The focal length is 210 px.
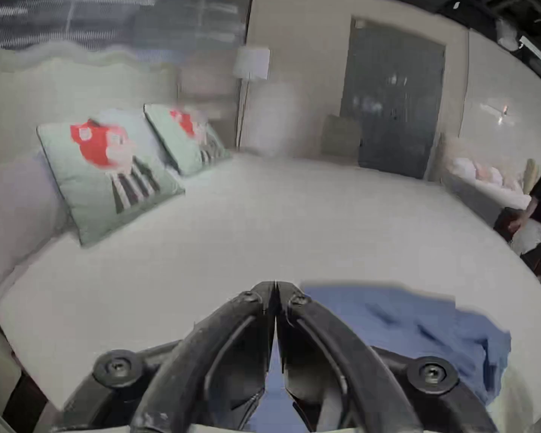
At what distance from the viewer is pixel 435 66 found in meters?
1.840

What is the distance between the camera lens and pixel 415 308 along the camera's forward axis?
0.356 m

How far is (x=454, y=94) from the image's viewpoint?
193.5 cm

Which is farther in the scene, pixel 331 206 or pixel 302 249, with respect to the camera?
pixel 331 206

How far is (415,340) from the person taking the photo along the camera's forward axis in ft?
0.959

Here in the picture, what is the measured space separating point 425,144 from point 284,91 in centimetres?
214.4

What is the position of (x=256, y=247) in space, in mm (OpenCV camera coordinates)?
(-33, 76, 524)

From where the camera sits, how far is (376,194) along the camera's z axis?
93.8cm

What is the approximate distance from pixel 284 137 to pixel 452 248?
2.562m

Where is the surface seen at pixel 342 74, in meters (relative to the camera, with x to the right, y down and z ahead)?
(0.929, -1.825, 2.246)

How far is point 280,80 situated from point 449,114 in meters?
2.497

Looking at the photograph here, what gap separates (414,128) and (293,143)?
175.2 centimetres

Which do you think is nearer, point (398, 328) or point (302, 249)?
point (398, 328)

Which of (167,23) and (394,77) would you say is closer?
(167,23)

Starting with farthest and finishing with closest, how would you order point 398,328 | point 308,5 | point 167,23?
1. point 308,5
2. point 167,23
3. point 398,328

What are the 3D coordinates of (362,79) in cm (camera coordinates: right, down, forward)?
(118.7, -176.2, 222.3)

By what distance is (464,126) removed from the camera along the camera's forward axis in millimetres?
2086

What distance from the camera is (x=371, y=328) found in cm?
32.7

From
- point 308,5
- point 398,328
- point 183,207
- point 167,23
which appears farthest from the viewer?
point 308,5

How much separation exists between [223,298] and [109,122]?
2.147 ft

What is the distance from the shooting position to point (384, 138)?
2.520 meters

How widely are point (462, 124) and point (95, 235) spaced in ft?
12.767

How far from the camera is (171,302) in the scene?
0.348m
